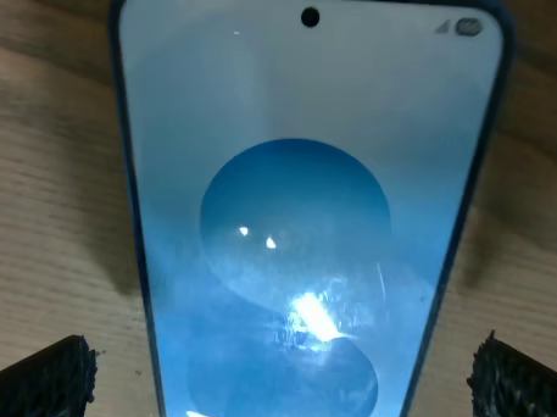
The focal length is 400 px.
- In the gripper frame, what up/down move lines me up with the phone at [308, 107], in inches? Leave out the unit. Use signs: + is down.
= -2
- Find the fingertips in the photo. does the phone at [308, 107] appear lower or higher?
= higher
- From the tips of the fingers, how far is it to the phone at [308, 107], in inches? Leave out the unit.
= 2
